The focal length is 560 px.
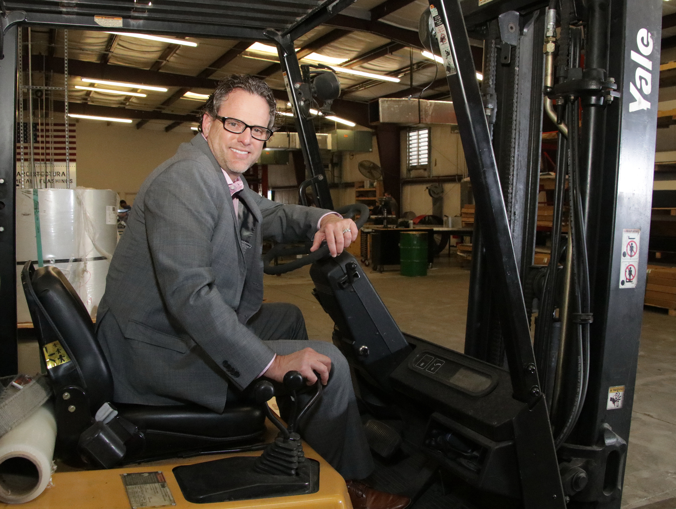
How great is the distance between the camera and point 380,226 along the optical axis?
41.9 feet

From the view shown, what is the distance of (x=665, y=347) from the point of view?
5.15 meters

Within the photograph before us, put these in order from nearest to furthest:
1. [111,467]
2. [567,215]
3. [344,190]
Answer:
[111,467], [567,215], [344,190]

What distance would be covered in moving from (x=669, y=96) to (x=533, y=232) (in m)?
10.4

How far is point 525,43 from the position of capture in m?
2.21

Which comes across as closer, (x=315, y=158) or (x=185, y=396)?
(x=185, y=396)

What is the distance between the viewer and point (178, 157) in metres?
1.84

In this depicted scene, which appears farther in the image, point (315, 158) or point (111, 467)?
point (315, 158)

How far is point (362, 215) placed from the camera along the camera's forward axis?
203 centimetres

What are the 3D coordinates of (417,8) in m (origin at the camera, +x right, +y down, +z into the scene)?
(1.32, -4.06, 9.26)

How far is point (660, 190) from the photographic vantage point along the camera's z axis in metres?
6.87

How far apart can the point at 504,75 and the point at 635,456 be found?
6.76ft

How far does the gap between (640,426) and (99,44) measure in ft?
37.2

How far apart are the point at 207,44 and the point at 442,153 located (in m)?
8.16

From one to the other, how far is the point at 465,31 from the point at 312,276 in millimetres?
1164

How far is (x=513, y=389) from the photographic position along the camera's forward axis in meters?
1.59

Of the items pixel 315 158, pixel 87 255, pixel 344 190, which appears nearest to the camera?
pixel 315 158

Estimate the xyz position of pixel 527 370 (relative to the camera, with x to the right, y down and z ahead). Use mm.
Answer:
(510, 312, 1511)

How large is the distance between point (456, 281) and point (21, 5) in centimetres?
841

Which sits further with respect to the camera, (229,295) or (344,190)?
(344,190)

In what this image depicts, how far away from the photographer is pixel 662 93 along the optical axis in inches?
418

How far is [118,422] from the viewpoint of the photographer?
164cm

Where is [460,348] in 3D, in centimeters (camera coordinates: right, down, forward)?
(112, 86, 514)
